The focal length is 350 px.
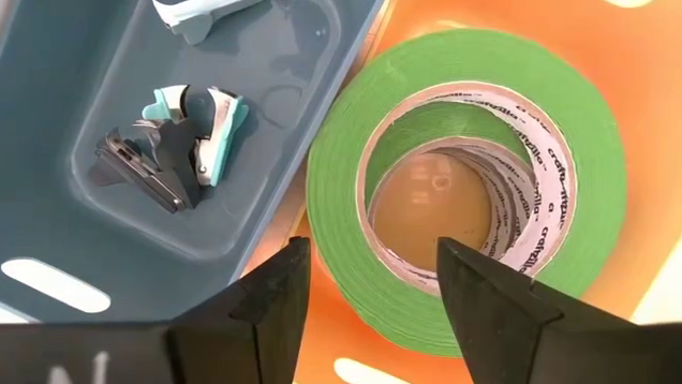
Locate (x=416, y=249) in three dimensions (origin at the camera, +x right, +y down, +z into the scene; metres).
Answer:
(0.046, 0.035, 0.211)

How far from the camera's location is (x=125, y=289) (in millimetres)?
175

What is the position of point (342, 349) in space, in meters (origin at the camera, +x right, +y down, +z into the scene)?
(0.001, 0.080, 0.175)

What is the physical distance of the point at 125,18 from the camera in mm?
189

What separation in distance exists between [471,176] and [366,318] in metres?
0.11

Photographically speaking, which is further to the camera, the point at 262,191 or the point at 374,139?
the point at 262,191

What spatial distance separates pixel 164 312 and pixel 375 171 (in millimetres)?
123

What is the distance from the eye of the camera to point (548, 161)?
136 mm

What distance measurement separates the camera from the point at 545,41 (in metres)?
0.18

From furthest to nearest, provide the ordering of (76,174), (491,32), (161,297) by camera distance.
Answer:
(76,174), (161,297), (491,32)

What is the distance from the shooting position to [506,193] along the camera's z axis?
173 mm

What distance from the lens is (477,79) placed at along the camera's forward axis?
13.0cm

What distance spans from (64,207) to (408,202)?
0.649 feet

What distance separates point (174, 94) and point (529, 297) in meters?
0.19

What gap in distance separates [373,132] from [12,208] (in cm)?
18.5

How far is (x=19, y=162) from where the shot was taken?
18.1 centimetres

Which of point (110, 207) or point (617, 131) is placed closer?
point (617, 131)

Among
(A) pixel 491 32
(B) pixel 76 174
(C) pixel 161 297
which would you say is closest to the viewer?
(A) pixel 491 32

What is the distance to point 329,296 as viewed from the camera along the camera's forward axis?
20.3cm

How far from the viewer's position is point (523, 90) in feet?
0.43

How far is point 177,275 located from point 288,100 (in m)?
0.12

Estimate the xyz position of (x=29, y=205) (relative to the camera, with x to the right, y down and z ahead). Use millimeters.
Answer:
(-163, 7, 182)

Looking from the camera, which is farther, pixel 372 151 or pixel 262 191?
pixel 262 191
